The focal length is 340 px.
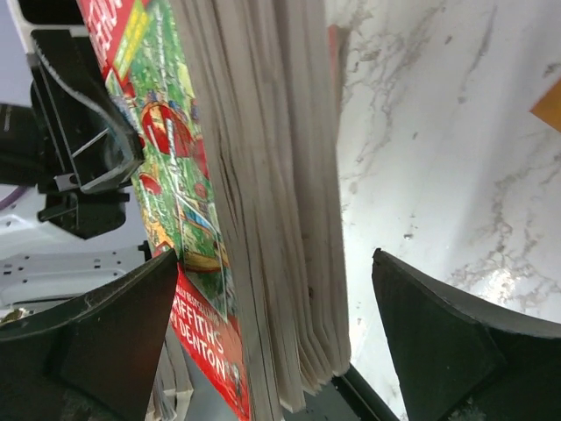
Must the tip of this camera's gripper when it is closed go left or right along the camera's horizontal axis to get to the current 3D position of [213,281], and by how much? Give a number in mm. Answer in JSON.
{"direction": "left", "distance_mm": 21}

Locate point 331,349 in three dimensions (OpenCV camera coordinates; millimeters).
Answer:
(20, 53, 131)

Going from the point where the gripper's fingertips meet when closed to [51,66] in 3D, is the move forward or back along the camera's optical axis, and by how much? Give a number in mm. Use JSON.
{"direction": "forward", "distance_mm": 44}

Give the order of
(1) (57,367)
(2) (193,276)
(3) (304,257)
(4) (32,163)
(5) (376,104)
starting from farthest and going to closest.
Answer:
(5) (376,104) → (4) (32,163) → (2) (193,276) → (3) (304,257) → (1) (57,367)

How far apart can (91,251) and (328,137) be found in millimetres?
511

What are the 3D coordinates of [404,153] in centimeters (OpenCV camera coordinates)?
(11.4, -5.3, 31.0)

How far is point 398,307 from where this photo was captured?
0.385 feet

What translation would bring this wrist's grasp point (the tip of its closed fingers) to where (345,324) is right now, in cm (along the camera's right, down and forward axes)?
(2.8, 2.3, -1.8)

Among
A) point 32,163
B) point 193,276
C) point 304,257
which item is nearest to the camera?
point 304,257

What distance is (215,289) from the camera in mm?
122

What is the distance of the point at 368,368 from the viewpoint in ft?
1.11

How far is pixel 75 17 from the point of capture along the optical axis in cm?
23.3

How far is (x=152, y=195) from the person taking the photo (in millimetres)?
164

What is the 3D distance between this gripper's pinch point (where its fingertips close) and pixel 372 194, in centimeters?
21.7

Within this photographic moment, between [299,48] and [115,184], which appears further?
[115,184]

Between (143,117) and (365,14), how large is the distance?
0.31 meters

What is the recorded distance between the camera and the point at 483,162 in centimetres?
25.0

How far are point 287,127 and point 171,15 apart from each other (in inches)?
1.62

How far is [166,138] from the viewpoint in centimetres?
12.3

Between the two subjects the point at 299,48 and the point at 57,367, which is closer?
the point at 57,367

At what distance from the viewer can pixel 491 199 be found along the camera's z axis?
0.24m

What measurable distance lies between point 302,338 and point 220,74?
3.56 inches

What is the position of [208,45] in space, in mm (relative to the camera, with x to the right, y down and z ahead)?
(-18, -42, 86)

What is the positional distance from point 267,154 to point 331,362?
0.09 m

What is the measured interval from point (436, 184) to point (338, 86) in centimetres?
16.7

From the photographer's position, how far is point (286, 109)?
98 millimetres

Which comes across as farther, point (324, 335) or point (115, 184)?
point (115, 184)
